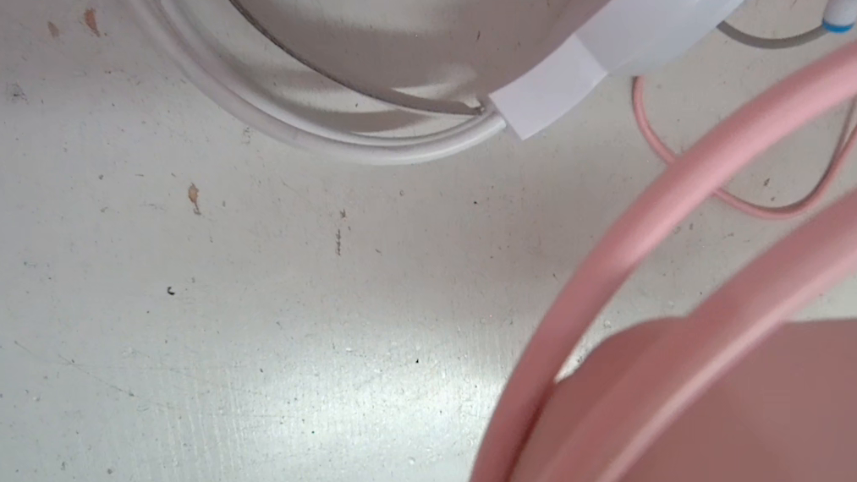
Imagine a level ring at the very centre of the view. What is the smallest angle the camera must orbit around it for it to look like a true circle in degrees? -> 15 degrees
